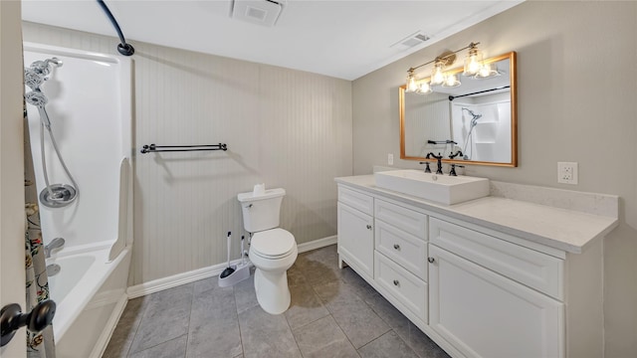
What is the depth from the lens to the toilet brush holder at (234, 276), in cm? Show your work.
Edges: (217, 280), (252, 266)
Physical size across the view ≈ 34.2 cm
Apparent size = sqrt((252 - 217)^2 + (280 - 266)^2) = 38 px
Focal length ≈ 240 px
Distance from the camera = focal length * physical size / apparent size = 240 * 34.2 / 38 = 216.0 cm
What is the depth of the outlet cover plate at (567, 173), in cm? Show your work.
Edges: (567, 161), (568, 184)
Physical size across the view ≈ 12.2 cm
Apparent size = sqrt((568 - 567)^2 + (184 - 161)^2) = 23 px
Distance from the camera = focal length * physical size / apparent size = 240 * 12.2 / 23 = 127.3 cm
